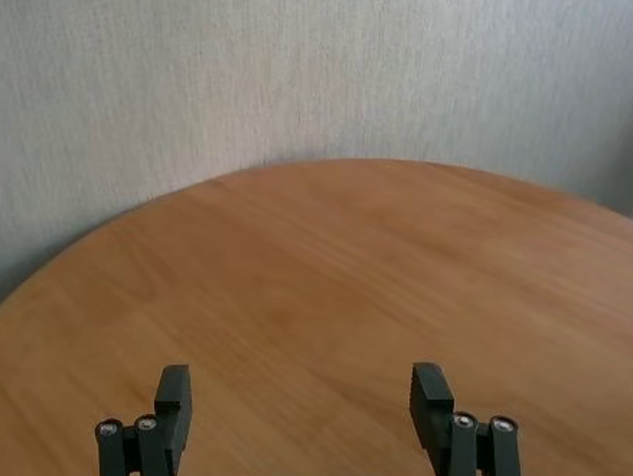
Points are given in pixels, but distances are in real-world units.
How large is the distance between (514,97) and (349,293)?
0.472 m

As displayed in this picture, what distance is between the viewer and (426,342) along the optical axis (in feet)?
1.307

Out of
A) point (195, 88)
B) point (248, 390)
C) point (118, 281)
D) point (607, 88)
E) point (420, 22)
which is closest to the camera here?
point (248, 390)

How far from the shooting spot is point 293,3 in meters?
0.511

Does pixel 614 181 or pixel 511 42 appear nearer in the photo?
pixel 511 42

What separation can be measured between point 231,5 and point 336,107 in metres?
0.171

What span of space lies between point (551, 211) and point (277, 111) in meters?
0.271

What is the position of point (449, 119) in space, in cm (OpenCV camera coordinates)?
(16.5, -14.9, 72.0)

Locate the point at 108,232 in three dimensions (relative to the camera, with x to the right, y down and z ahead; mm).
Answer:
(-186, -5, 493)

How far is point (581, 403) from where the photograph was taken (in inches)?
14.24

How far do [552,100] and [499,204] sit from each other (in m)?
0.386

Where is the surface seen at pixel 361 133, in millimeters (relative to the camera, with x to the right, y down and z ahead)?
(50, -119, 648)

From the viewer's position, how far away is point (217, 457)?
0.328 m

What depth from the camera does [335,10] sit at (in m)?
0.542

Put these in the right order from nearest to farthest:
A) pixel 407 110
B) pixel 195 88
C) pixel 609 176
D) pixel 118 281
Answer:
pixel 118 281
pixel 195 88
pixel 407 110
pixel 609 176

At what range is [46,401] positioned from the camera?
35.5 cm

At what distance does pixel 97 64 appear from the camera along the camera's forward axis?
438mm

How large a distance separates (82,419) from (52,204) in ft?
0.702

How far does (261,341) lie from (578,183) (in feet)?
2.596

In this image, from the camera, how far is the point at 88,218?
1.656 feet

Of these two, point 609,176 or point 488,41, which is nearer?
point 488,41

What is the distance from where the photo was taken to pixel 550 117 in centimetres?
84.7

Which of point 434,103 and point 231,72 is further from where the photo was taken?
point 434,103
